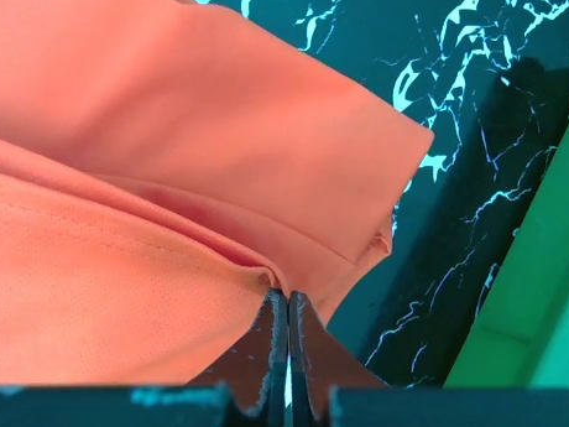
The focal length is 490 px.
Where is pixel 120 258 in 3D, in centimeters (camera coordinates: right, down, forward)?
(-5.9, 1.6, 17.5)

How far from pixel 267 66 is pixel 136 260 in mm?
95

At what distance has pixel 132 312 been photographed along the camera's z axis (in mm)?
177

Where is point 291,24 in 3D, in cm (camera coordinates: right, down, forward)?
(0.3, -8.3, 21.7)

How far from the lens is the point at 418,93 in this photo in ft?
0.796

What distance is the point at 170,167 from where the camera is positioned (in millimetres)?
197

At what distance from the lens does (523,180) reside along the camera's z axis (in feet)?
0.889

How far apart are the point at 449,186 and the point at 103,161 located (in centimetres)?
16.9

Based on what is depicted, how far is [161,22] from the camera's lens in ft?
0.616

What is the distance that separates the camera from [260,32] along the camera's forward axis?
201 millimetres

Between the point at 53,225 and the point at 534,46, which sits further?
the point at 534,46

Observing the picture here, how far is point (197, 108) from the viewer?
0.198 metres

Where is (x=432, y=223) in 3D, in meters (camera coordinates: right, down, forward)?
(0.077, 0.005, 0.251)

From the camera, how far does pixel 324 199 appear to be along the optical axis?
0.217 m

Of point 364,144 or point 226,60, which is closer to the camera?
point 226,60

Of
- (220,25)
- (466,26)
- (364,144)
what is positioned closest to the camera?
(220,25)

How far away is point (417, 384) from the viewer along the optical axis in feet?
0.836

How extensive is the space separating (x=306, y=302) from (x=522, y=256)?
0.170 meters

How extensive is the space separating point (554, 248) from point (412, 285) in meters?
0.071

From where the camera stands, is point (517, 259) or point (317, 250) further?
point (517, 259)

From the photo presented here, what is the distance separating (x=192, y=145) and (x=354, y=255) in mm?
86

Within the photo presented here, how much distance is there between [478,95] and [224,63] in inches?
5.44

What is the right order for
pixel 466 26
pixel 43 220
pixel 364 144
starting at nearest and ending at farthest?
pixel 43 220 < pixel 364 144 < pixel 466 26
